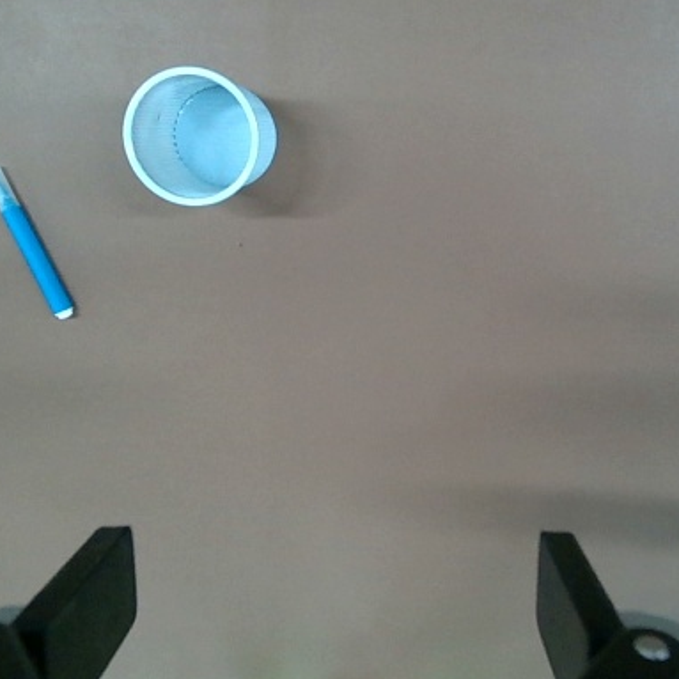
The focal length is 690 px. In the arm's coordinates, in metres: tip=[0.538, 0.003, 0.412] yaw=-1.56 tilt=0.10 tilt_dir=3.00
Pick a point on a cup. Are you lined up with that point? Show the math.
Cup: pixel (201, 137)
Going straight down, the gripper lands at: (377, 265)
Gap right in the picture ≈ -0.138 m
Gap up in the picture ≈ 0.105 m
Picture right, in the arm's axes = (cos(yaw), sin(yaw)) = (cos(-1.56), sin(-1.56)) = (0.011, -1.000)
Picture up, in the arm's axes = (-sin(yaw), cos(yaw)) = (1.000, 0.011)
Move = gap right * picture right + gap up * picture up = -0.138 * (0.011, -1.000) + 0.105 * (1.000, 0.011) = (0.103, 0.139) m
Target = tip + move = (0.538, 0.003) + (0.103, 0.139) = (0.641, 0.142) m
Length of the move = sqrt(0.103^2 + 0.139^2) = 0.173 m
Lined up (within 0.02 m)? 0.173 >= 0.02, so no
